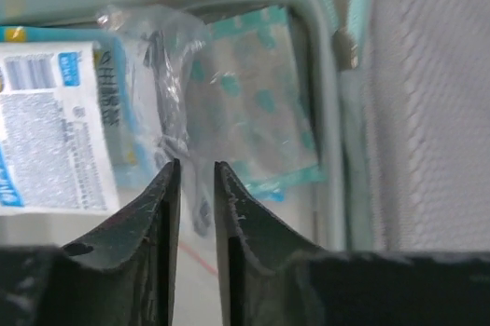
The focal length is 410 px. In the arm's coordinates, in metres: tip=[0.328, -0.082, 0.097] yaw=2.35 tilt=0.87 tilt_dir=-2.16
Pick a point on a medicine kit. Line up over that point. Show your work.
Medicine kit: pixel (453, 74)
Going straight down, the gripper lands at: (223, 153)
Offset right in the picture: about 0.085 m
Offset up in the picture: about 0.034 m
Picture right, in the arm's axes = (cos(yaw), sin(yaw)) = (cos(2.35), sin(2.35)) = (-0.703, 0.711)
Picture up, in the arm's axes = (-sin(yaw), cos(yaw)) = (-0.711, -0.703)
Move = offset right * picture right + offset up * picture up = 0.085 * (-0.703, 0.711) + 0.034 * (-0.711, -0.703) = (-0.084, 0.037) m
New position = tip + move = (0.328, -0.082) + (-0.084, 0.037) = (0.244, -0.045) m
Length of the move = sqrt((-0.084)^2 + 0.037^2) = 0.092 m
Lined up before moving (within 0.02 m)? 0.092 >= 0.02, so no
